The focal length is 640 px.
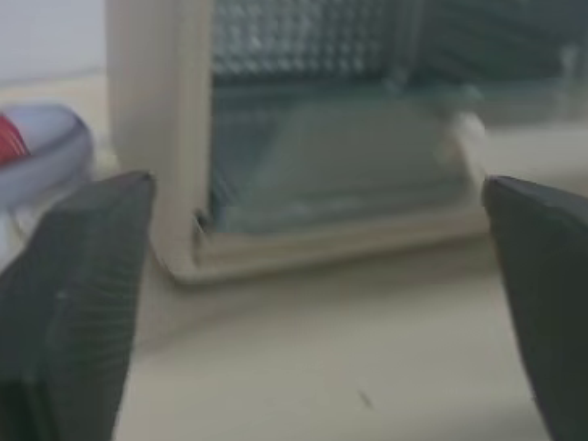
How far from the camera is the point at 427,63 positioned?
49.8 cm

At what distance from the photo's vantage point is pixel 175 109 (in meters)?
0.287

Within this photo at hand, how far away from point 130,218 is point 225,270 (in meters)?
0.238

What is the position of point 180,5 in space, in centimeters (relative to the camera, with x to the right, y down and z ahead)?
(-4.9, -9.2, 26.4)

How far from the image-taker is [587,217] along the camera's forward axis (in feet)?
0.256

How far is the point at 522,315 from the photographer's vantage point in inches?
3.62

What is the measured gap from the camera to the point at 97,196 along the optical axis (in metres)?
0.088

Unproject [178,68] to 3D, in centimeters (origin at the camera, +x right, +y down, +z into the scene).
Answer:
(-5.1, -6.7, 27.6)

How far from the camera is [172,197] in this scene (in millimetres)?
313

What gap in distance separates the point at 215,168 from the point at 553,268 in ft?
0.802

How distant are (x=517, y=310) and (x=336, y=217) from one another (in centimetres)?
23.6

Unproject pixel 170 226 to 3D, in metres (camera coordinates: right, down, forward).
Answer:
(-0.062, 0.003, 0.321)

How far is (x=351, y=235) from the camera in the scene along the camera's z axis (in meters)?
0.337

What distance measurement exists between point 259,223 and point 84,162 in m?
0.171

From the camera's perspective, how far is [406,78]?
51.0 centimetres

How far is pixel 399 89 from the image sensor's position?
507 mm
